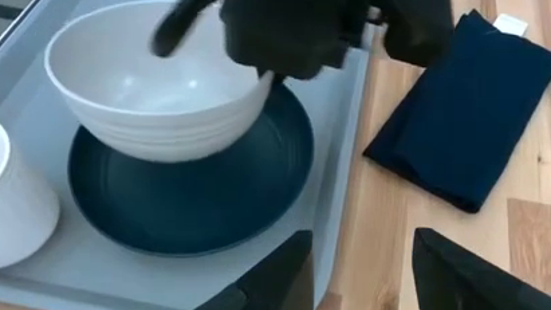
Question: remaining end effector advance to the dark teal plate at (199,189)?
Options: 39.4 cm | 23.6 cm
Answer: 23.6 cm

Question: Say how far the tool tip is from the white bowl at (158,81).
Options: 8.8 cm | 49.2 cm | 15.6 cm | 27.7 cm
Answer: 27.7 cm

Question: How far do I shift left or right to line up with the dark teal plate at (199,189)?
Options: 11.8 cm to the right | 11.8 cm to the left
Answer: 11.8 cm to the left

